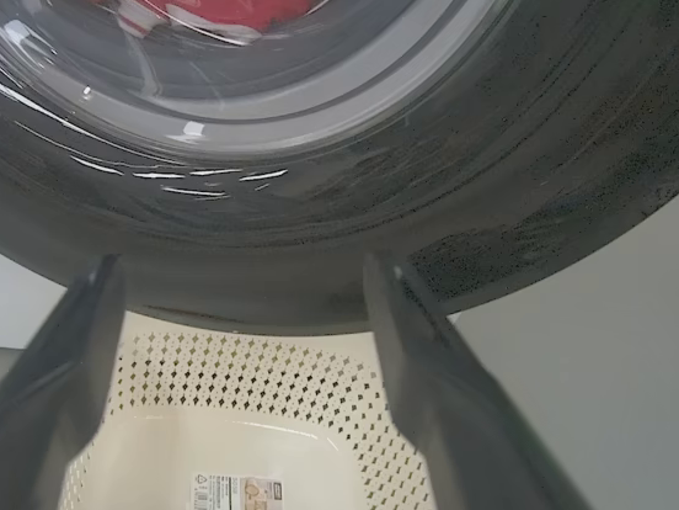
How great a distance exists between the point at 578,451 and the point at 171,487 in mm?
421

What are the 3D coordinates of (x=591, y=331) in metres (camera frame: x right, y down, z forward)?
(0.314, 0.094, 0.836)

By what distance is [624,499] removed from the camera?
0.672 metres

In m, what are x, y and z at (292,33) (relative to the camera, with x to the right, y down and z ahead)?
(-0.031, -0.151, 0.399)

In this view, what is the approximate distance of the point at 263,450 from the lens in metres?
0.570

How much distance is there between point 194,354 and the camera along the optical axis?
53.7 centimetres

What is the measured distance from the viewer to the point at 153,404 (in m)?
0.557

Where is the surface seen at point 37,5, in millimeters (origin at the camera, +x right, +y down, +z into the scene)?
(-194, -160, 348)

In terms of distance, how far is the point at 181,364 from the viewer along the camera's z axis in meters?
0.542

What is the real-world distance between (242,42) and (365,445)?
376 millimetres

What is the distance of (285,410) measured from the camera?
1.950ft

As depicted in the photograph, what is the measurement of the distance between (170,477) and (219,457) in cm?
4.7

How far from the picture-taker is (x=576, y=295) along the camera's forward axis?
876 millimetres

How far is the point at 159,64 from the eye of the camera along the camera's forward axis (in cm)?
38.6

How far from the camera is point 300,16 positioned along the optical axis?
399mm
